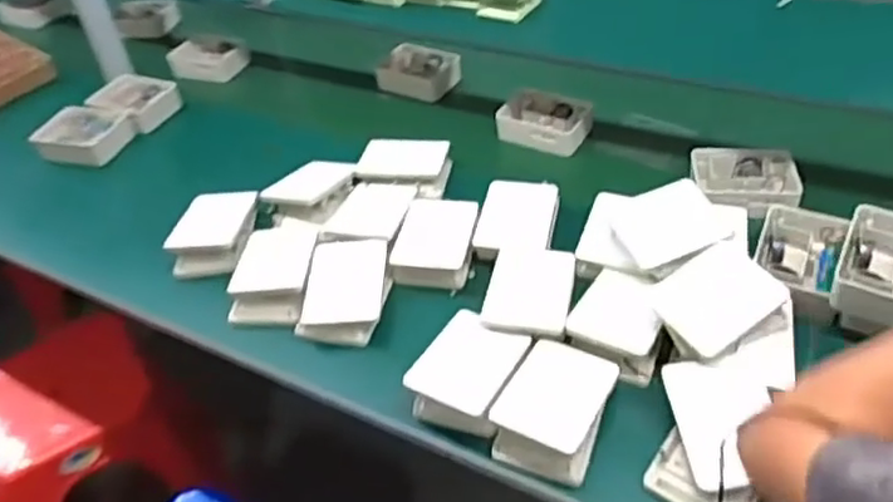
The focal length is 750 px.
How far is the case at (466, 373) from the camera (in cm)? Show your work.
Edges: (477, 314), (431, 425)
Actual size ≈ 14.1 cm
Size in the image = sqrt((477 - 431)^2 + (425 - 314)^2) = 120 px
Distance from the camera = focal length * actual size / size in the image = 750 * 14.1 / 120 = 88.1 cm
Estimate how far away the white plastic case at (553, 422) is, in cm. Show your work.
Edges: (572, 346), (530, 474)
Actual size ≈ 14.8 cm
Size in the image = sqrt((572 - 530)^2 + (474 - 346)^2) = 135 px
Distance from the camera = focal length * actual size / size in the image = 750 * 14.8 / 135 = 82.2 cm
